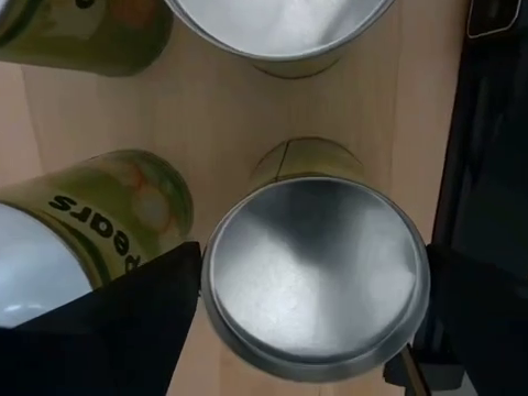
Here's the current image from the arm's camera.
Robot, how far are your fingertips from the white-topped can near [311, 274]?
0.5 cm.
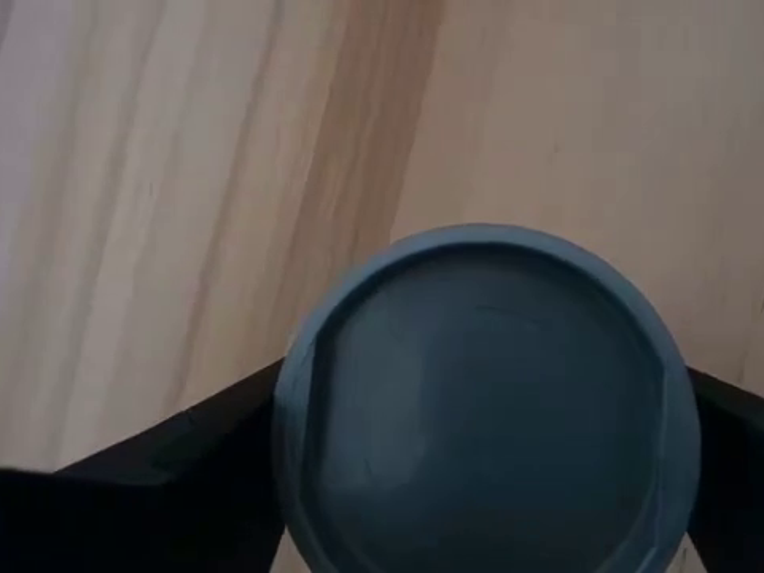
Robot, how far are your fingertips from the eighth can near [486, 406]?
2.6 cm.
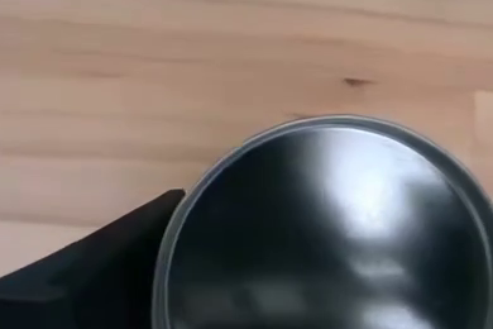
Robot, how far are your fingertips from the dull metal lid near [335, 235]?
2.5 cm.
